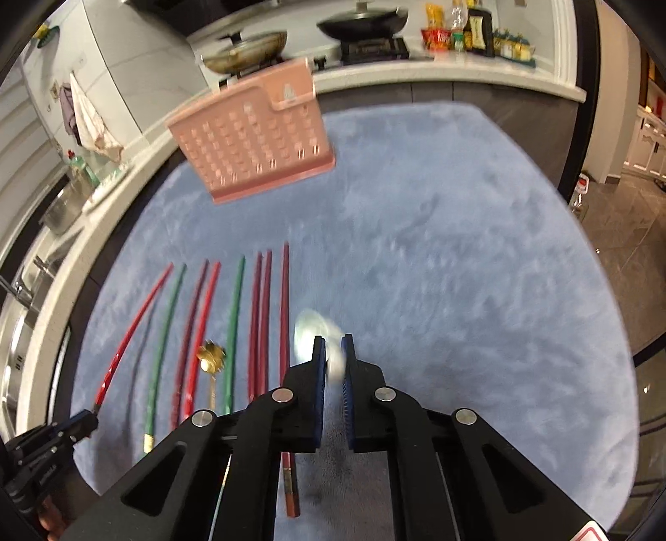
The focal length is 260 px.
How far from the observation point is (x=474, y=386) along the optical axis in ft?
0.469

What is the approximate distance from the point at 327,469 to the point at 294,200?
0.899 feet

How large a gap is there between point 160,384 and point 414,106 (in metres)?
0.580

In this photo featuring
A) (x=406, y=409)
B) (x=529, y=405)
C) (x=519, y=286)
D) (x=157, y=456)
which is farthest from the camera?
(x=519, y=286)

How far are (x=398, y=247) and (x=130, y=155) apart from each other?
0.941 meters

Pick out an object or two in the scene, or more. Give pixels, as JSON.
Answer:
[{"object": "silver metal spoon", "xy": [314, 331]}]

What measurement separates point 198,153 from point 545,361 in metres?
0.420

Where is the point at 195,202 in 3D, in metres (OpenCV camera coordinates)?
(-0.224, -0.113, 0.374)

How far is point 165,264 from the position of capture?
0.299 m

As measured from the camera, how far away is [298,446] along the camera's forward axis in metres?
0.064

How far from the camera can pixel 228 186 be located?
0.328 m

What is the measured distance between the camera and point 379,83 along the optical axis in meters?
0.540

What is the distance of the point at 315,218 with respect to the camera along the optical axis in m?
0.273

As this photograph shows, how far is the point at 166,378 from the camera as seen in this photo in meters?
0.199

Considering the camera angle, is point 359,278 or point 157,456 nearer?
point 157,456

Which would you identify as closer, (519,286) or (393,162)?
(519,286)

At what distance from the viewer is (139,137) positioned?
0.596m

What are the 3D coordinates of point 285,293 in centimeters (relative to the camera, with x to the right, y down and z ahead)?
(-4.1, 2.0, 22.3)
